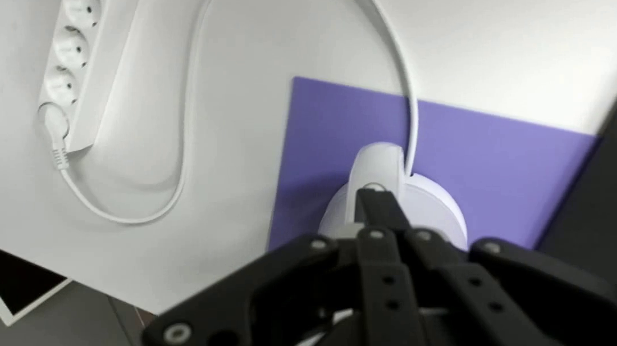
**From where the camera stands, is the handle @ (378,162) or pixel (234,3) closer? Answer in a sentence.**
Checking the handle @ (378,162) against pixel (234,3), the one with less depth is the handle @ (378,162).

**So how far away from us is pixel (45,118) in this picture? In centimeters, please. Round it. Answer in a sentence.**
The z-distance from the camera to pixel (45,118) is 41 cm.

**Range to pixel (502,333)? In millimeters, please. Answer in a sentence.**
Relative to the camera, pixel (502,333) sits at a depth of 80 mm.

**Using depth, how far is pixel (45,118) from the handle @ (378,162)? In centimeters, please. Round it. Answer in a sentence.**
Measured in 3D, the distance from pixel (45,118) to the handle @ (378,162) is 34 cm.

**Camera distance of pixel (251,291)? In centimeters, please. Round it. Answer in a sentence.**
The distance between the lens and pixel (251,291) is 10 cm.

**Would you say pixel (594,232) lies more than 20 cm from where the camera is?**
Yes

